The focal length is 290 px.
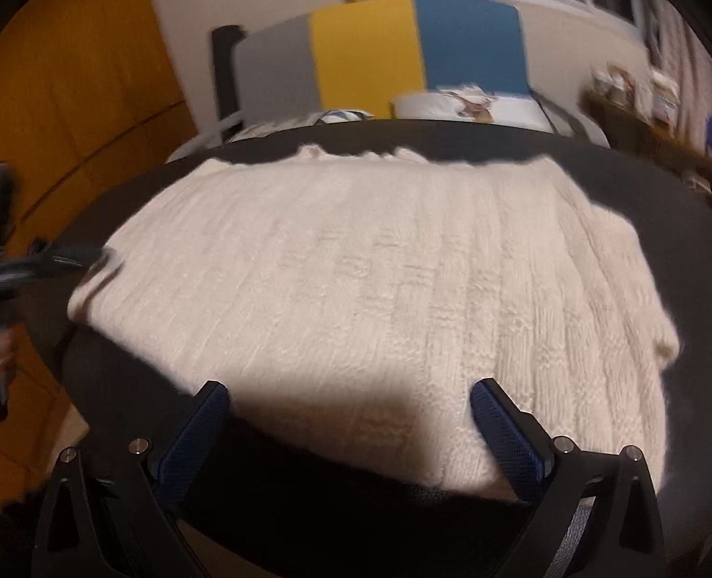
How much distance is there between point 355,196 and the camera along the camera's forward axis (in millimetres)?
189

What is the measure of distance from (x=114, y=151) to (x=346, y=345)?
148.5cm

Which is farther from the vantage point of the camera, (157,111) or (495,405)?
(157,111)

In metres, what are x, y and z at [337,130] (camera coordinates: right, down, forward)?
(-0.028, -0.259, 0.429)

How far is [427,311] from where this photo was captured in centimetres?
12.6

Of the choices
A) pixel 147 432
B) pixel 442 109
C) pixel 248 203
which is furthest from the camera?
pixel 442 109

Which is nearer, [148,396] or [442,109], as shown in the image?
[148,396]

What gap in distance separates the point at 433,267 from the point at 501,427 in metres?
0.084

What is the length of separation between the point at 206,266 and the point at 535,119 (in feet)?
2.929

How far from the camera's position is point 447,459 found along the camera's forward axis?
8.6 centimetres

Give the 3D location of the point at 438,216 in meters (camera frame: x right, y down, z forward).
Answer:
(0.048, -0.043, 0.164)

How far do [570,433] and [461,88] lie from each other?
991 mm

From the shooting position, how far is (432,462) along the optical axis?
8.6 cm

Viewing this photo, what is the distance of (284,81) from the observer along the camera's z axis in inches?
35.71

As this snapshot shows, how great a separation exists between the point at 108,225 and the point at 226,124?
30.14 inches

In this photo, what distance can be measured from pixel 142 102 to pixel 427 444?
1704 millimetres

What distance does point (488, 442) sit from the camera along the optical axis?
8.3 cm

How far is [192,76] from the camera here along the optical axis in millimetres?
1100

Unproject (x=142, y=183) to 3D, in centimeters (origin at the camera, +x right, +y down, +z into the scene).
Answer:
(-54.1, -27.8, 56.9)

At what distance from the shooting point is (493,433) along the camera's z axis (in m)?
0.080

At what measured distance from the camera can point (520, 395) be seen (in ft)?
0.313

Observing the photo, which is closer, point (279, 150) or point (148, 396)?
point (148, 396)

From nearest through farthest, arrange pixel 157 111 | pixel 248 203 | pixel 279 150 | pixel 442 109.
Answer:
pixel 248 203, pixel 279 150, pixel 442 109, pixel 157 111
